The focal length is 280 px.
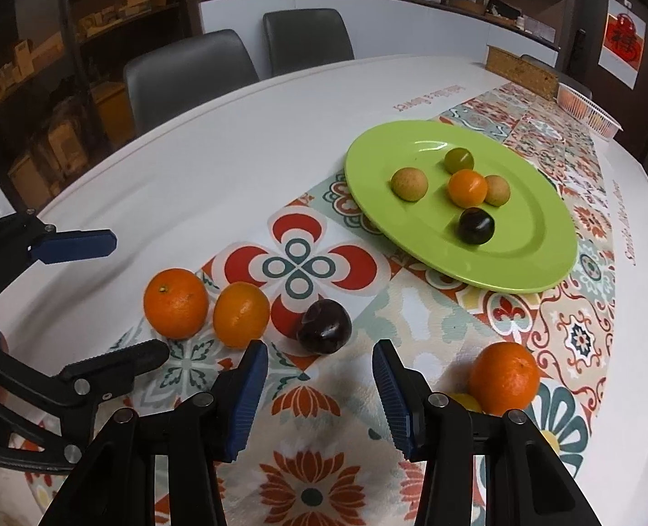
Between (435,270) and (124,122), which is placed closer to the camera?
(435,270)

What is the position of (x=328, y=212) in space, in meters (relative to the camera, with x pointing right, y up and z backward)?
(0.003, 0.038, -0.209)

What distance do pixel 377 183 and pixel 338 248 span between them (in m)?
0.064

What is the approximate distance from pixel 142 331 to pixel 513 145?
460 mm

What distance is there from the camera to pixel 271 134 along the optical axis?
0.957ft

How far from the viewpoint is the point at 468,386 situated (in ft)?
0.394

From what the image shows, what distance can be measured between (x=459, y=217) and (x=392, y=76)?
0.419m

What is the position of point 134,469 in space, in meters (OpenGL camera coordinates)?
(-0.049, -0.053, -0.045)

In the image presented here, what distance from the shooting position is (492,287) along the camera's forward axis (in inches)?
5.68

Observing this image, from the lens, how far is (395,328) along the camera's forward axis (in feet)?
0.501

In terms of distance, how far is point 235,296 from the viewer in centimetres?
13.7

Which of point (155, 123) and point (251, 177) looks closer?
point (251, 177)

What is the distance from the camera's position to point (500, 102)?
426 mm

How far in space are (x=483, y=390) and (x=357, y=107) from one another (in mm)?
357

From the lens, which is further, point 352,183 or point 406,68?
point 406,68

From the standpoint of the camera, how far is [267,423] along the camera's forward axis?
0.122m

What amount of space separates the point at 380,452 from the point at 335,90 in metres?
0.454

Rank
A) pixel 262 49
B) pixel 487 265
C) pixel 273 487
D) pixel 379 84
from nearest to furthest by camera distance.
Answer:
pixel 273 487, pixel 487 265, pixel 379 84, pixel 262 49

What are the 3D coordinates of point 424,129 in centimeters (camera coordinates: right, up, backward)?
(10.8, 14.4, -26.4)

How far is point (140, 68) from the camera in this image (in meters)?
0.498

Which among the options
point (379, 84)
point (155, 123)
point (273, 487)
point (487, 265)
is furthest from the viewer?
point (155, 123)

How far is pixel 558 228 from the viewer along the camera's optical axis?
18.2 centimetres

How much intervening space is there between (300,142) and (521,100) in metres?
0.616
